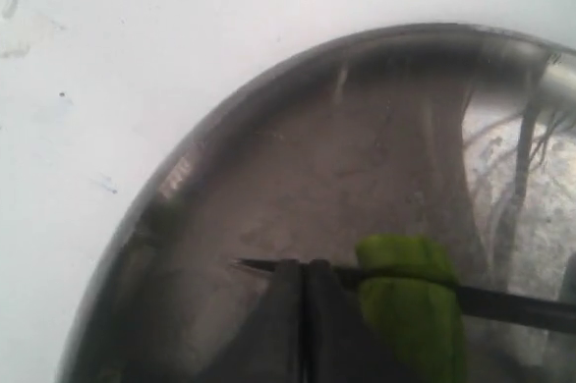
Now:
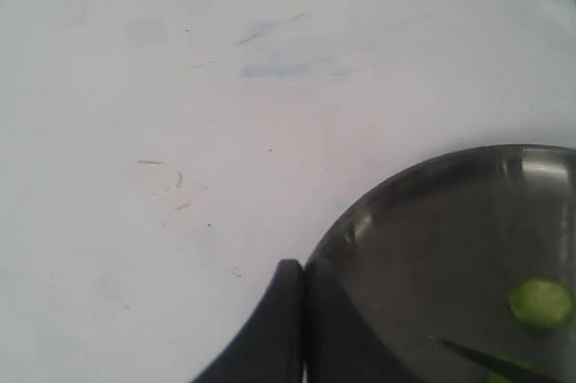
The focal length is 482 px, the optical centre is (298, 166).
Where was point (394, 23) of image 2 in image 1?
out of view
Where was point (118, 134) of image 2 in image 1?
out of view
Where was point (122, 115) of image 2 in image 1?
out of view
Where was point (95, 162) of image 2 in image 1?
out of view
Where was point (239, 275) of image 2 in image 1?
[113, 192]
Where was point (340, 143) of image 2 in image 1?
[303, 9]
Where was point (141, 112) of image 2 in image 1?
out of view
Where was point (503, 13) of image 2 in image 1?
out of view
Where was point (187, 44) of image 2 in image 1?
out of view
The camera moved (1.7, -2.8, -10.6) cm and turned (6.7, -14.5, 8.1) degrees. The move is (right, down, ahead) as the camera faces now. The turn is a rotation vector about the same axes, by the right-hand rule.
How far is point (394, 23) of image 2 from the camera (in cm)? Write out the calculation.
In image 1: out of view, so can't triangulate
Depth by eye ~ 34.3 cm
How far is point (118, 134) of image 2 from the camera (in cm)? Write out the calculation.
In image 1: out of view, so can't triangulate
Depth by eye ~ 31.6 cm
